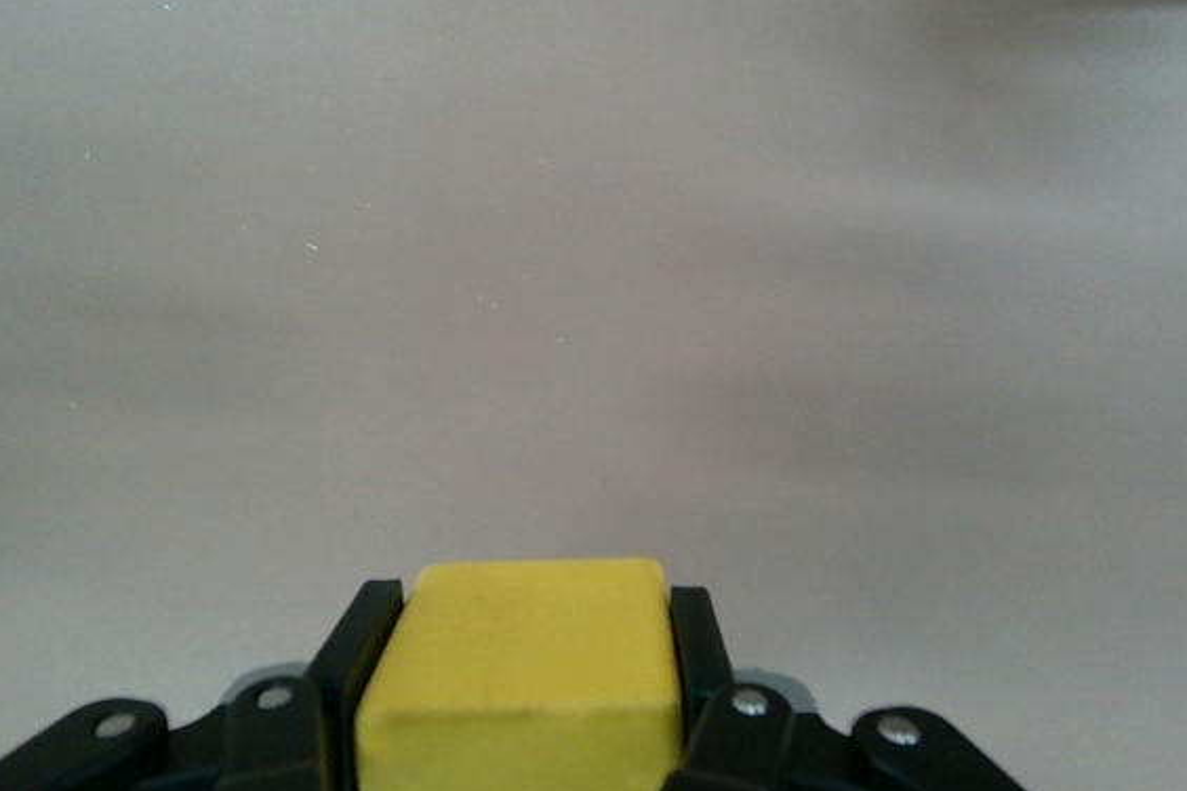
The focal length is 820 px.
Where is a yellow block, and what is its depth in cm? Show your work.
Location: (520, 688)
Opposite edges: (363, 696), (682, 696)
Apparent span = 682 − 363 = 319 px
Real span ≈ 4.8 cm
Distance from the camera = focal length × real span / apparent span = 820 × 4.8 / 319 = 12.3 cm
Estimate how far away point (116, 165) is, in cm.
45.0
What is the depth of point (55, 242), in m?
0.463
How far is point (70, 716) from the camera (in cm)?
11.0
